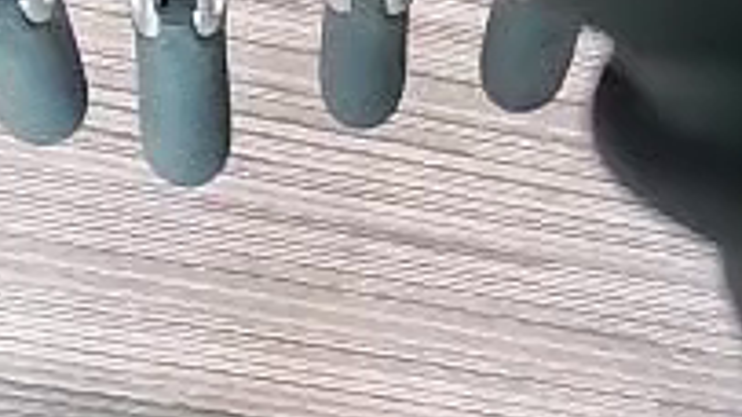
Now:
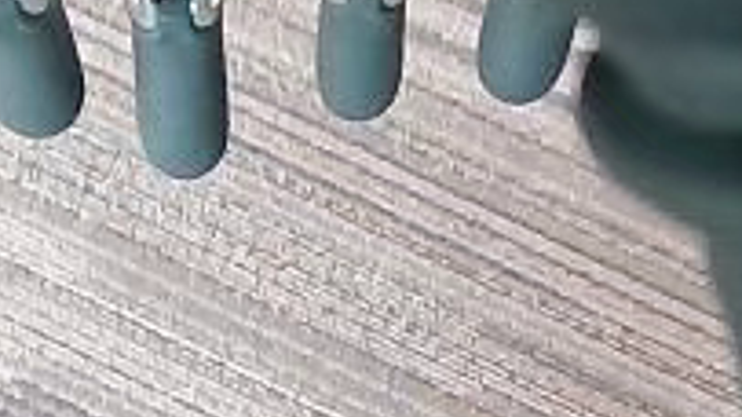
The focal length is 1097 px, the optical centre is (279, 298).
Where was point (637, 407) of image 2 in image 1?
[326, 226]
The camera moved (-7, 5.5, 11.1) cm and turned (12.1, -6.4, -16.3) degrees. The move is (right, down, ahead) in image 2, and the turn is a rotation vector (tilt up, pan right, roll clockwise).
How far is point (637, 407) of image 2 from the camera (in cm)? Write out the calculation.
Match in image 1: (326, 226)
Lens distortion: small
Corrected for the turn = (326, 226) rotated by (-12.1, 6.4, 16.3) degrees = (435, 491)
Disparity in x = 435 - 637 = -202 px
Pixels from centre = 435 - 279 = 156 px
Depth = (focal length * move right - pixels from centre * move ahead) / disparity = (1097 * (-7) - 156 * 11.1) / (-202) = (-7679 - 1731.6) / (-202) = -9410.6 / (-202) = 46.6 cm
